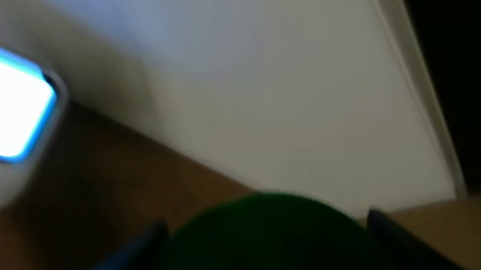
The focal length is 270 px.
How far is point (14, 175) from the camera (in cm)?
24.1
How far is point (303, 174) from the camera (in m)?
0.562
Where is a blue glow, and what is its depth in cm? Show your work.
Location: (27, 95)
Opposite edges: (28, 60), (28, 155)
Span in pixels = 155 - 60 = 95 px
Physical span ≈ 8.5 cm
Depth = focal length × physical span / span in pixels = 270 × 8.5 / 95 = 24.2 cm
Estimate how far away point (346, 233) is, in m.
0.085
